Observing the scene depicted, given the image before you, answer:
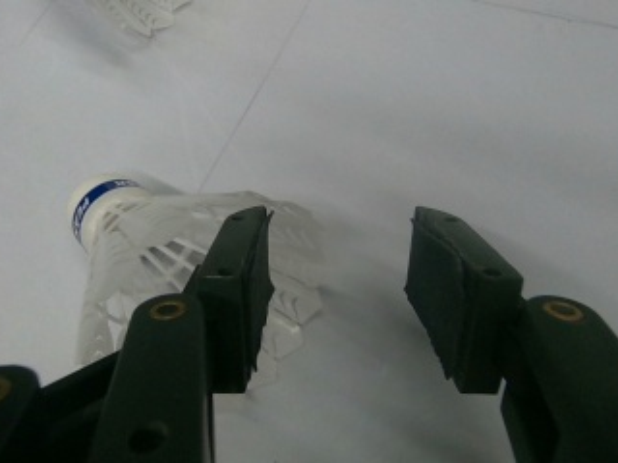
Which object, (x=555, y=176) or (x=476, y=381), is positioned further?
(x=555, y=176)

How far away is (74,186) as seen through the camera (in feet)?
0.51

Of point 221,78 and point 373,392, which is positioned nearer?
point 373,392

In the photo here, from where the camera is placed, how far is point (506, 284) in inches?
2.73

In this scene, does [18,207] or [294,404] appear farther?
[18,207]

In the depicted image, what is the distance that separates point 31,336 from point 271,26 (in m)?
0.14

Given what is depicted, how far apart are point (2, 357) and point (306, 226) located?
0.11m

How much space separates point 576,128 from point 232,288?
0.388 ft

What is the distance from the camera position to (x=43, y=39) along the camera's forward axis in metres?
0.18

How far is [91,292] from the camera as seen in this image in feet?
0.38

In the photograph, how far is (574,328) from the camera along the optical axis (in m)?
0.06

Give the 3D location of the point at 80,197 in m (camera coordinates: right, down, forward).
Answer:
(-0.074, -0.011, 0.136)

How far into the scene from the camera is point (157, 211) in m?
0.12

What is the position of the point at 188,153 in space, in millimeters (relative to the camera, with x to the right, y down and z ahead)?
(-44, -28, 151)

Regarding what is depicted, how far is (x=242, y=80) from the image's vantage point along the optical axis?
0.16 meters

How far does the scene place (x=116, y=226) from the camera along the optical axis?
115 mm

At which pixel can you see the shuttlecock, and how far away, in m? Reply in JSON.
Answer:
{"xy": [138, 244], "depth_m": 0.115}

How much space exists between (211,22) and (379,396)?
0.15 metres
